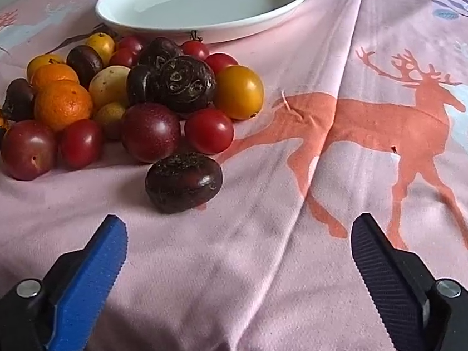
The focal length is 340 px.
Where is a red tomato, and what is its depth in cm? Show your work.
Location: (208, 127)
Endpoints: (192, 114), (227, 148)
Span in the image = sqrt((227 - 192)**2 + (148 - 114)**2) = 49 px
Physical span ~ 3.0 cm
Distance from the camera = focal length * physical span / span in the image = 340 * 3.0 / 49 = 20.8 cm
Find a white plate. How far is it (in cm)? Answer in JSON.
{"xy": [221, 1], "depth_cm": 42.8}
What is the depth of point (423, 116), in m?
0.24
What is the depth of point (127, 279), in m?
0.14
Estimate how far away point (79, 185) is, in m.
0.20
